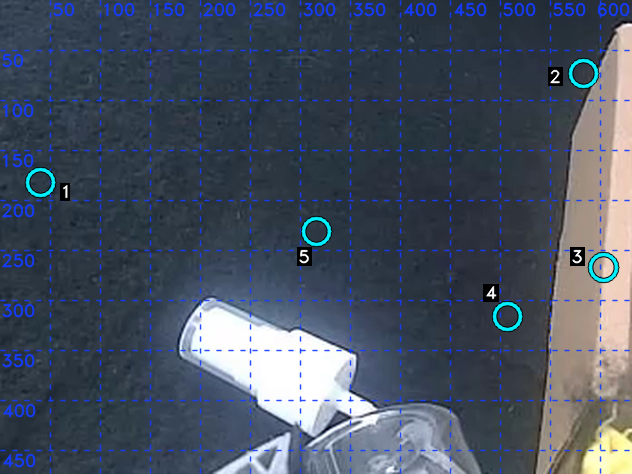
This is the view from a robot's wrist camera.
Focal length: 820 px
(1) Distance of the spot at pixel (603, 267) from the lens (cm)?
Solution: 19.7
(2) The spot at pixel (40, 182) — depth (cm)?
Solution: 27.8
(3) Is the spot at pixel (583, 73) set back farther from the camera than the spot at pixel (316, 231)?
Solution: Yes.
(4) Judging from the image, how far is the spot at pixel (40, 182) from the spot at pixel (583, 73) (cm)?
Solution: 21.8
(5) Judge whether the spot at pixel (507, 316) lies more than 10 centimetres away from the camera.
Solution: Yes.
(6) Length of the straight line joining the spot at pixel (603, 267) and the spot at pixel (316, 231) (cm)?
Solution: 10.4
